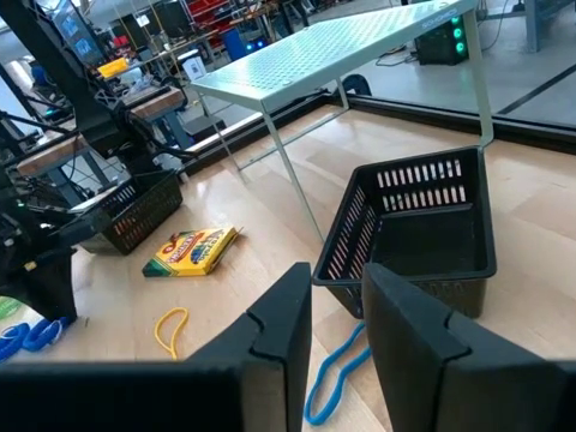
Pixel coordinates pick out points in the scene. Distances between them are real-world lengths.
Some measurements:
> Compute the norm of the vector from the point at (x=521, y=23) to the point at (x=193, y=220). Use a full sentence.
Going straight from the point at (x=521, y=23) to the point at (x=193, y=220) covers 394.5 cm.
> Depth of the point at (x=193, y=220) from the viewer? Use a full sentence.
The picture puts the point at (x=193, y=220) at a depth of 54.7 cm.
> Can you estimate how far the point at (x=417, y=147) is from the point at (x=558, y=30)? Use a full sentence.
Measured in 3D, the distance from the point at (x=558, y=30) to the point at (x=417, y=147) is 350.8 cm.
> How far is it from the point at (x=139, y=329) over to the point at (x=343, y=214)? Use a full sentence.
The vector from the point at (x=139, y=329) to the point at (x=343, y=214) has a length of 23.0 cm.
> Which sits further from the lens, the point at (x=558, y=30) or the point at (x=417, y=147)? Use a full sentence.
In this photo, of the point at (x=417, y=147) and the point at (x=558, y=30), the more distant one is the point at (x=558, y=30).
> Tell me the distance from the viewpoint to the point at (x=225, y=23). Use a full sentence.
Seen from the camera, the point at (x=225, y=23) lies at a depth of 393.5 cm.
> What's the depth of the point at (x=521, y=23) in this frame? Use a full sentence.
The camera sees the point at (x=521, y=23) at a depth of 333.4 cm.
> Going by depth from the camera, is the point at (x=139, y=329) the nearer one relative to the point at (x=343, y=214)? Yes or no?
no
